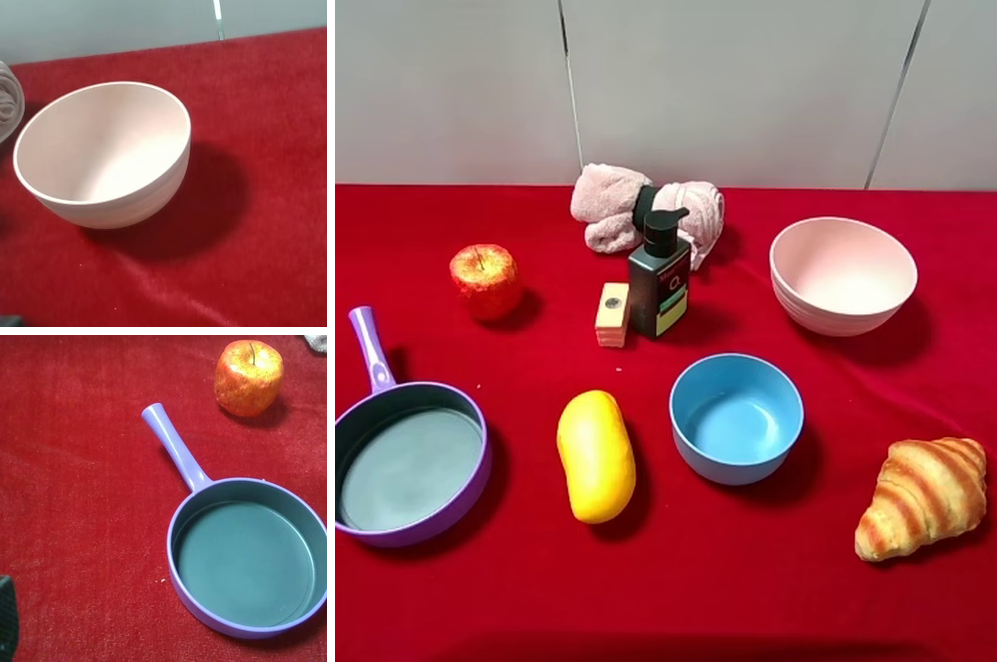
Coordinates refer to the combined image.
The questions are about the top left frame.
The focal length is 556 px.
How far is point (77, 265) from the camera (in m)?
0.47
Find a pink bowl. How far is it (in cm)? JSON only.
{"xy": [101, 151], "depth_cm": 54.0}
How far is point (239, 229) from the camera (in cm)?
48.2
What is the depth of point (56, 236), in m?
0.50
